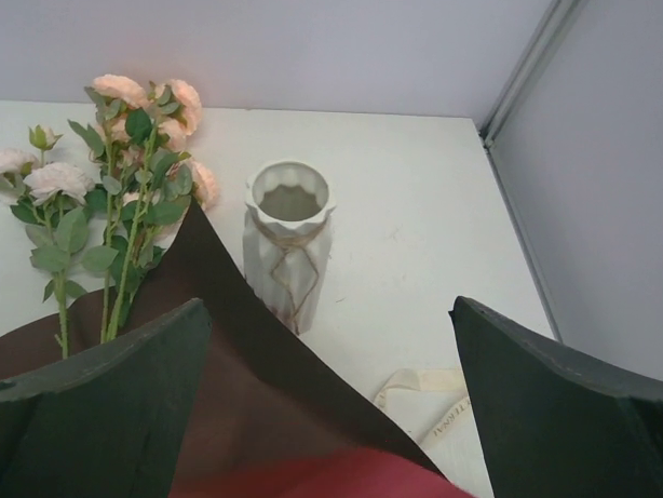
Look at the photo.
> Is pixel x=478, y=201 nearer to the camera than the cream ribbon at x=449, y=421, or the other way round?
the cream ribbon at x=449, y=421
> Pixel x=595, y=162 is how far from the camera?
approx. 54.4 cm
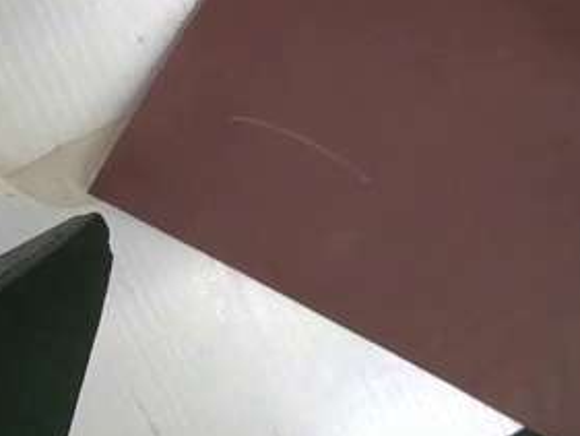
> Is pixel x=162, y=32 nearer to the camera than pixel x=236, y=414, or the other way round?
pixel x=162, y=32
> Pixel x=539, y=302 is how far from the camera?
approx. 36.3 cm
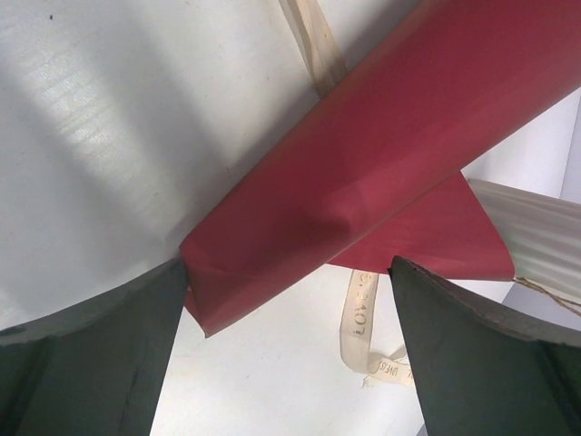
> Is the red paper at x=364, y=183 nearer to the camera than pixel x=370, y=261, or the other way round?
the red paper at x=364, y=183
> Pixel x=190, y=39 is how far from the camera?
approx. 13.7 cm
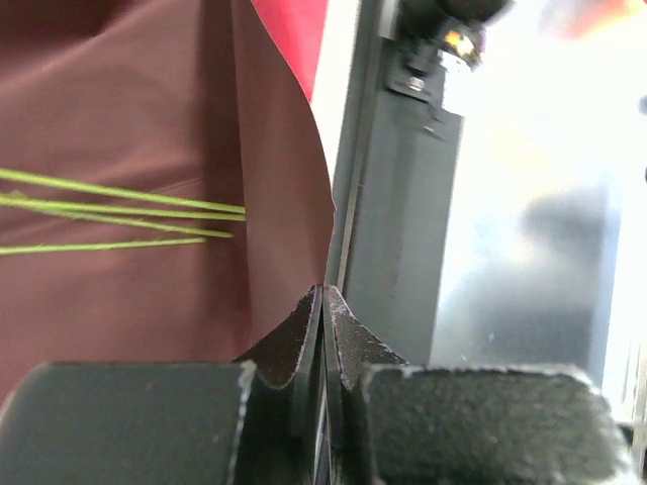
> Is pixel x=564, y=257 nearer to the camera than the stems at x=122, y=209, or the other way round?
the stems at x=122, y=209
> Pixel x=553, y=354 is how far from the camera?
approx. 59.3 cm
